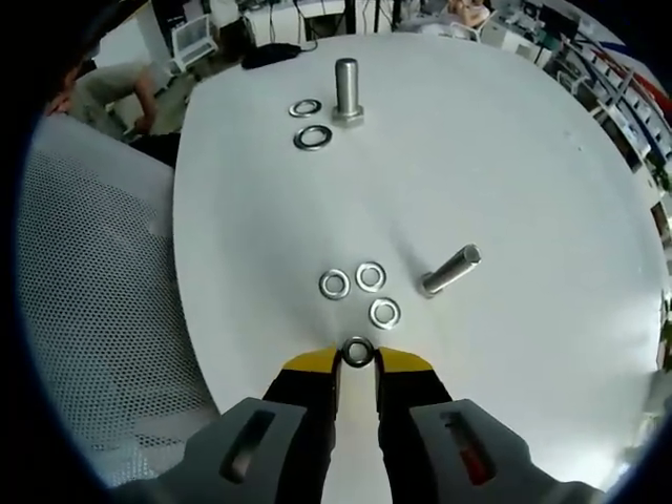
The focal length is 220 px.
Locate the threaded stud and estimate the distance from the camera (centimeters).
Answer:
(348, 92), 15.4 centimeters

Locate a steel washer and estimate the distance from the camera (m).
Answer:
[357, 351], 0.122 m

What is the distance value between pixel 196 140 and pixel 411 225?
0.869 ft

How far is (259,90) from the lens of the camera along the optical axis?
230 mm

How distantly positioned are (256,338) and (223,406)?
0.06 m

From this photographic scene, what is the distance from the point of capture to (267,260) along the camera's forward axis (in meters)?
0.14

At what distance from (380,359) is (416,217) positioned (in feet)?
0.33

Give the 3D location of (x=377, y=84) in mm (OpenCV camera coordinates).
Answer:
(34, -208, 220)

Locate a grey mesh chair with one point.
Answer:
(95,294)

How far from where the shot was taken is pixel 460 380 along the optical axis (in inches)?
4.42

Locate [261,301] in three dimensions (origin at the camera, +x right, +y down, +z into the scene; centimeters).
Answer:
(-5.8, 3.3, 13.4)

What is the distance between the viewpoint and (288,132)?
0.19 meters

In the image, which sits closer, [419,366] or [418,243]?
[419,366]

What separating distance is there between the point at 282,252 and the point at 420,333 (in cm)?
10.3

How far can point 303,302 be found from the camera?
0.437 ft

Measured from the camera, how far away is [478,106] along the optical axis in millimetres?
210

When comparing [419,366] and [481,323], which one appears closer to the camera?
[419,366]

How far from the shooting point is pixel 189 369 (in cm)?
13.3

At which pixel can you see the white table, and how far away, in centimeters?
(525,158), 17.8 centimeters

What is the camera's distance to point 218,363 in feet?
0.39
